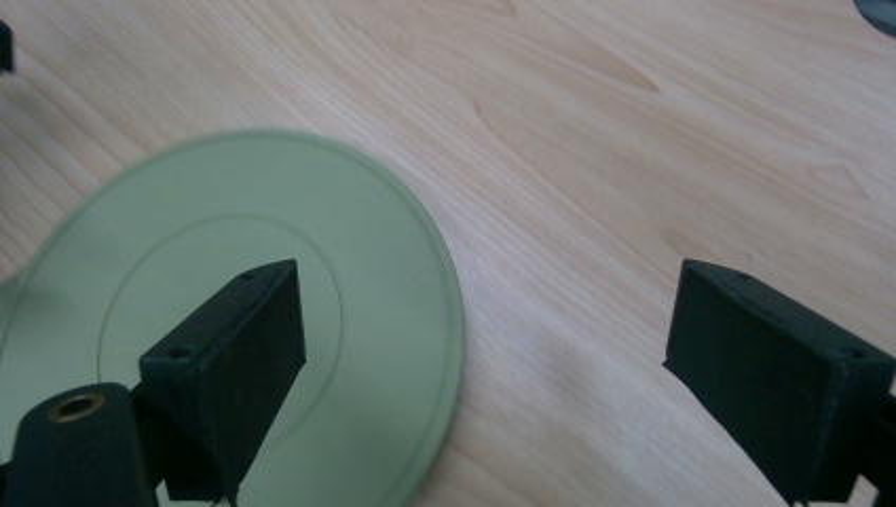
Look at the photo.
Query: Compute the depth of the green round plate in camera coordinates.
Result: around 14.7 centimeters
